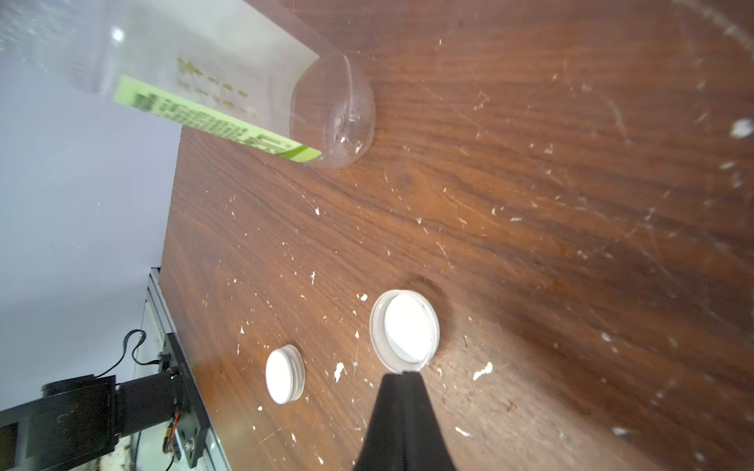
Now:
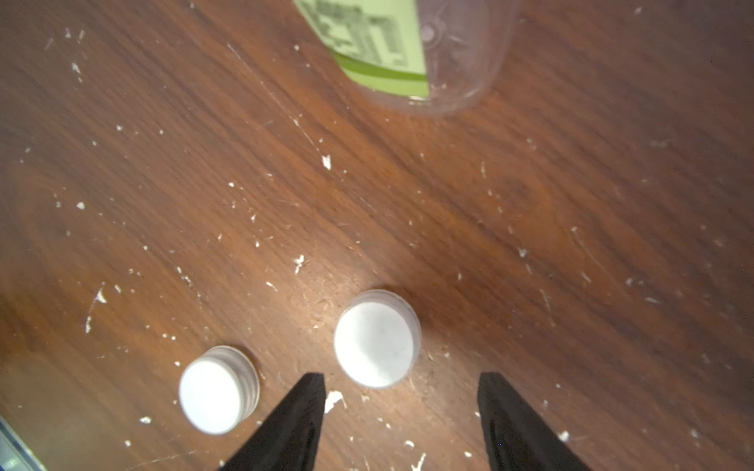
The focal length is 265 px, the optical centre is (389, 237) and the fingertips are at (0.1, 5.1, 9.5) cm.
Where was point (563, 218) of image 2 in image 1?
[436, 185]
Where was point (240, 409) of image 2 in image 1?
[292, 384]
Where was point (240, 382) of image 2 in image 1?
[290, 364]
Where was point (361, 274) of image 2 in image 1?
[340, 272]
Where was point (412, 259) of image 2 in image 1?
[362, 251]
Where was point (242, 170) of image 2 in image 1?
[286, 233]
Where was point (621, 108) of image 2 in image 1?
[448, 99]
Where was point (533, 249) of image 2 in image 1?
[425, 215]
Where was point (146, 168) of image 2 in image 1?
[254, 250]
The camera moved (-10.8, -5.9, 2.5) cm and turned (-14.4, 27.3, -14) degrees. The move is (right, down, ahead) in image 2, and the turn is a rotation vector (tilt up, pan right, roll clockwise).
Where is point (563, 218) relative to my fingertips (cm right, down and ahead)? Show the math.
Match in image 1: (436, 185)
Lens distortion: small
Corrected for the turn = (436, 185) rotated by (14.4, -27.3, 14) degrees = (328, 107)
Disparity in x = 328 - 563 = -235 px
Pixels from centre = 328 - 389 = -61 px
Depth = (focal length * move right - pixels from centre * move ahead) / disparity = (265 * (-10.8) - (-61) * 2.5) / (-235) = (-2862 - (-152.5)) / (-235) = -2709.5 / (-235) = 11.5 cm
Right of the camera = (x - centre x) * depth / focal length = (563 - 389) * 11.5 / 265 = 7.6 cm
Down from the camera = (y - centre y) * depth / focal length = (218 - 237) * 11.5 / 265 = -0.8 cm
From the fingertips = (right, down, depth) - fingertips = (7.6, -0.8, 11.5) - (0.1, 5.1, 9.5) = (7.5, -5.9, 2.0) cm
Would the fingertips close on that exact spot? no
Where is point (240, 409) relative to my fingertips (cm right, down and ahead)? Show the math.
Match in image 1: (292, 384)
Lens distortion: small
Corrected for the turn = (292, 384) rotated by (14.4, -27.3, 14) degrees = (87, 293)
Disparity in x = 87 - 240 = -153 px
Pixels from centre = 87 - 389 = -302 px
Depth = (focal length * move right - pixels from centre * move ahead) / disparity = (265 * (-10.8) - (-302) * 2.5) / (-153) = (-2862 - (-755)) / (-153) = -2107 / (-153) = 13.8 cm
Right of the camera: about -7.9 cm
Down from the camera: about 8.5 cm
From the fingertips = (right, down, depth) - fingertips = (-7.9, 8.5, 13.8) - (0.1, 5.1, 9.5) = (-8.0, 3.4, 4.3) cm
Would the fingertips close on that exact spot? no
